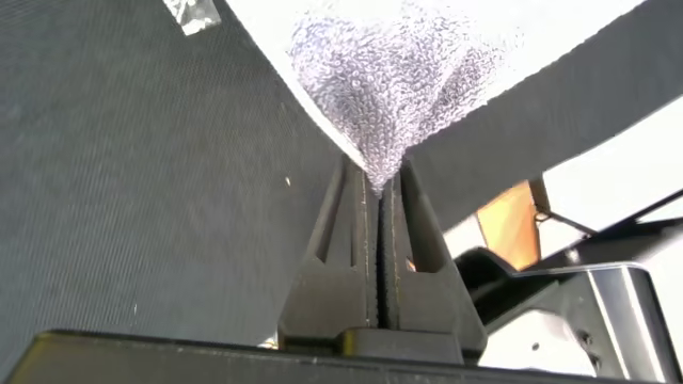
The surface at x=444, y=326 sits 3.2in from the camera.
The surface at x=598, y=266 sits 10.3in from the camera.
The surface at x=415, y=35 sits 5.1in from the camera.
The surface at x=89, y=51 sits 5.7in from the camera.
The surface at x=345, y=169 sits 4.7in from the camera.
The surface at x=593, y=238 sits 11.5in from the camera.
